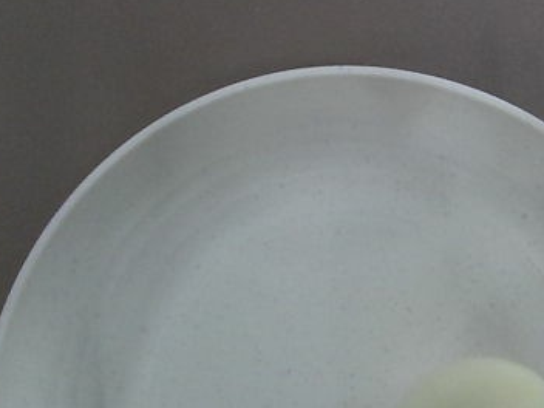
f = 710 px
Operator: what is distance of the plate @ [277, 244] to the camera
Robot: Around 22.1 centimeters.
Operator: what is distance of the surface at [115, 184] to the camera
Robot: Around 21.3 centimeters.
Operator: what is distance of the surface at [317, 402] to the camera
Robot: Around 21.5 centimeters.
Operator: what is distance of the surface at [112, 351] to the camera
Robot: Around 22.0 centimeters.
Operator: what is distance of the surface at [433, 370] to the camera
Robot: Around 21.0 centimeters.
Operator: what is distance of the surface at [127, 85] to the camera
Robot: Around 24.4 centimeters.
